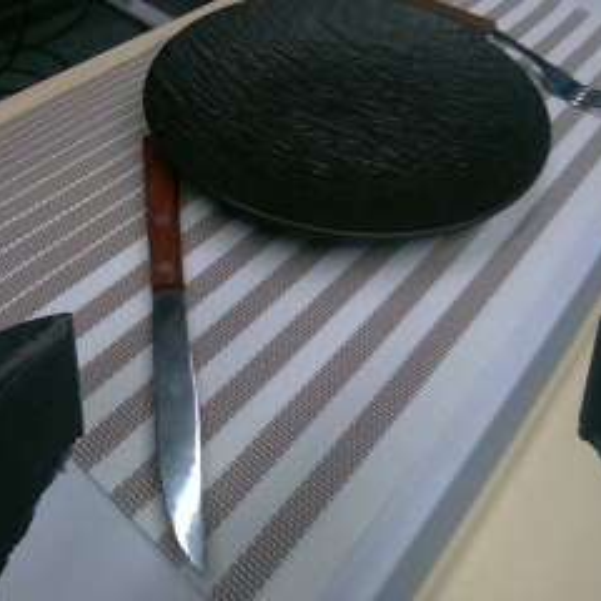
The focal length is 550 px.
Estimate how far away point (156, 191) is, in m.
0.250
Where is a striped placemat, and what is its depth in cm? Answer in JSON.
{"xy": [351, 331], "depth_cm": 22.2}
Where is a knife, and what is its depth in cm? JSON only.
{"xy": [179, 436], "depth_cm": 18.7}
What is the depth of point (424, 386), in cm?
20.9
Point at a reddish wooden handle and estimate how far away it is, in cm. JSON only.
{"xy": [164, 204], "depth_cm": 24.5}
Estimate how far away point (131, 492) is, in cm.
18.1
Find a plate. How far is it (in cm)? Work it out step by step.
Position in the image: (346, 118)
Endpoints: (148, 118), (547, 118)
Apparent size = 547 - 148 = 399 px
Actual size ~ 20.1 cm
Distance = focal length * actual size / apparent size = 550 * 20.1 / 399 = 27.7 cm
